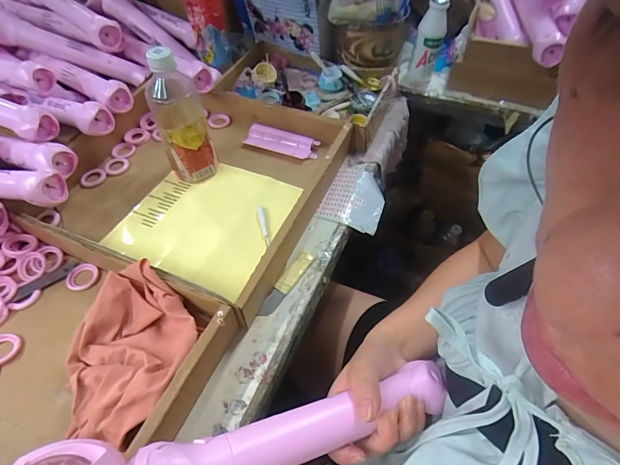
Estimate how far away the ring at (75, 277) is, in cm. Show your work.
Edge pixels: (66, 277), (99, 277)
Real size ~ 4.1 cm
Apparent size = 99 - 66 = 33 px
Focal length ~ 360 px
Depth = focal length * real size / apparent size = 360 * 4.1 / 33 = 44.7 cm
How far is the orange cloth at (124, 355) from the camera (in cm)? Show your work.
Edge pixels: (166, 284), (69, 437)
Real size ~ 18.8 cm
Apparent size = sqrt((166 - 69)**2 + (437 - 284)**2) = 181 px
Depth = focal length * real size / apparent size = 360 * 18.8 / 181 = 37.4 cm
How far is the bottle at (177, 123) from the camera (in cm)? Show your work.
Edge pixels: (153, 46), (204, 180)
Real size ~ 19.9 cm
Apparent size = sqrt((204 - 153)**2 + (180 - 46)**2) = 143 px
Depth = focal length * real size / apparent size = 360 * 19.9 / 143 = 50.1 cm
